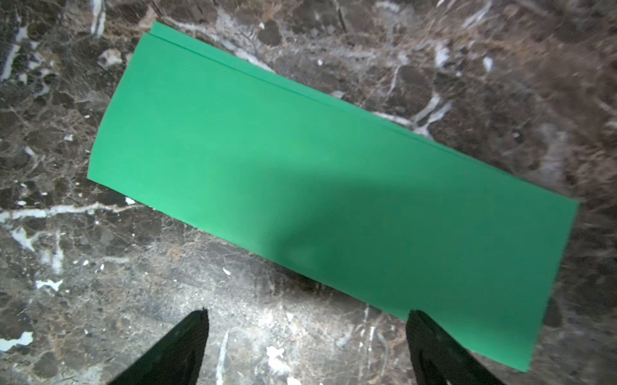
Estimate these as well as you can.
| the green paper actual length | 312 mm |
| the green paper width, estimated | 109 mm |
